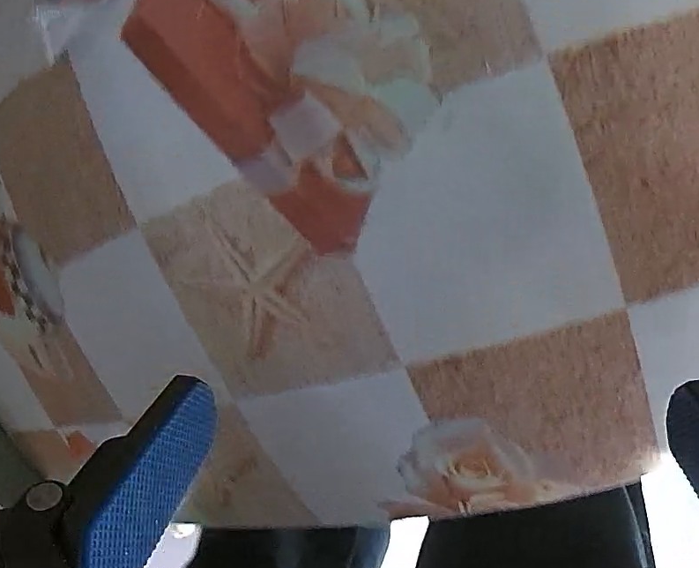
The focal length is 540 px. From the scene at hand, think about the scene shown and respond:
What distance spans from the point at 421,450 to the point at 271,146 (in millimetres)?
104

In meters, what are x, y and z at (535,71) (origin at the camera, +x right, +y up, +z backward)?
(0.041, 0.048, -0.111)

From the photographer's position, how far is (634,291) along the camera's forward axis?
126 mm

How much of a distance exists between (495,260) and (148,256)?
10.9 cm

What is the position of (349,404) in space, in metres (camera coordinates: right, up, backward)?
(-0.001, -0.038, -0.170)

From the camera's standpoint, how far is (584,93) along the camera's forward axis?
110 millimetres

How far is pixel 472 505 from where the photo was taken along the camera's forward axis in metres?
0.176

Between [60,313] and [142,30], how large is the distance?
0.120 metres

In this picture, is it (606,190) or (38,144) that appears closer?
(606,190)

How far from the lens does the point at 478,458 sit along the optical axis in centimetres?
16.5

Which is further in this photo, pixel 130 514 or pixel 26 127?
pixel 26 127

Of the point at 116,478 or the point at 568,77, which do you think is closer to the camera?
the point at 116,478

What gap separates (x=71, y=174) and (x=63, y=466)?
0.176 metres

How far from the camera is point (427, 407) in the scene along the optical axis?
0.530 ft

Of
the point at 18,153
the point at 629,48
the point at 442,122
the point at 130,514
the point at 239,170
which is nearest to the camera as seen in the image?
the point at 130,514

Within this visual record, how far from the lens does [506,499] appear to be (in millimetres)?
170

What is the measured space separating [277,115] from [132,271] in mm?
78

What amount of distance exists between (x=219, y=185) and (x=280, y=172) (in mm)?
20

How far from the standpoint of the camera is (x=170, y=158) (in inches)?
5.95

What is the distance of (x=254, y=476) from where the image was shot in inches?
7.98

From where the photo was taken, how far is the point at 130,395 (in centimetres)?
20.6

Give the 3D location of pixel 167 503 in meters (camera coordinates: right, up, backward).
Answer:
(-0.035, -0.041, -0.092)

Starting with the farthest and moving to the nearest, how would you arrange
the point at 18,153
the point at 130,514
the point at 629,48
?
the point at 18,153
the point at 629,48
the point at 130,514
